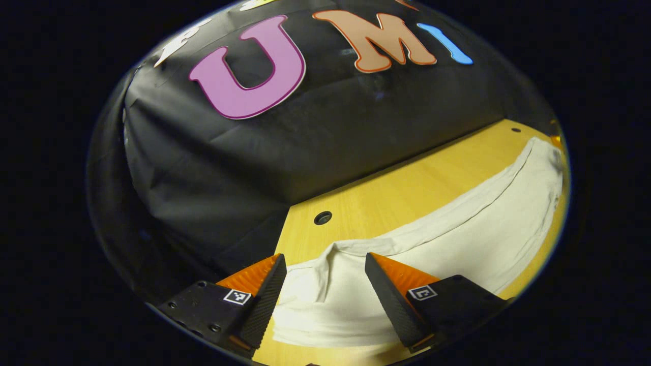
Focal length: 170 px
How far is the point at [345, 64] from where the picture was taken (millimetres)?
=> Roughly 286 millimetres.
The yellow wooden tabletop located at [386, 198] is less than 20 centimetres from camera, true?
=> No.
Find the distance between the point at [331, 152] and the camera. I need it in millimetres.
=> Roughly 432 millimetres.
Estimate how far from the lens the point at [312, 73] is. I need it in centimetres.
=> Roughly 29.6 centimetres.
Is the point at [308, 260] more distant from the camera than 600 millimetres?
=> No.
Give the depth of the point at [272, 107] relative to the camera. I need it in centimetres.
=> Roughly 33.9 centimetres.
